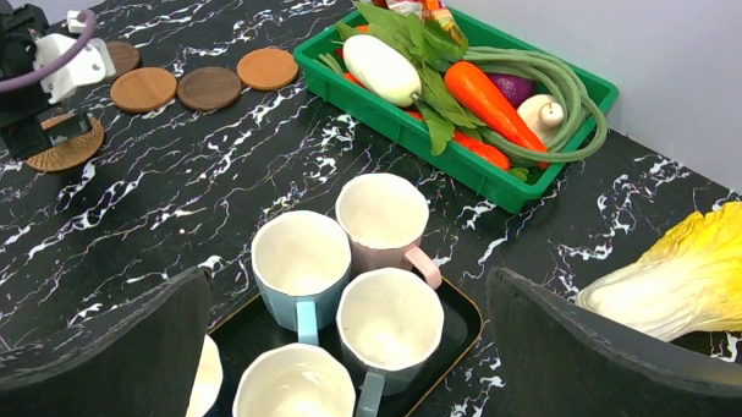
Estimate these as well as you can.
(1) Which side edge of the image, right or left, would the yellow cabbage reach if pushed sideways along the longest route out?
Solution: Left.
(2) As a shutter curtain closes across the frame starting from the right, which is hidden last, the light blue cup seen at (300, 251) or the yellow cabbage?
Solution: The light blue cup.
(3) Sliding a ruler held flat across the picture from its top edge downward, which of the pink cup seen at (382, 212) or the yellow cabbage does the ruler reach first?
Solution: The pink cup.
(4) Is it false that the black tray seen at (246, 334) sits right of the photo's centre?
Solution: Yes.
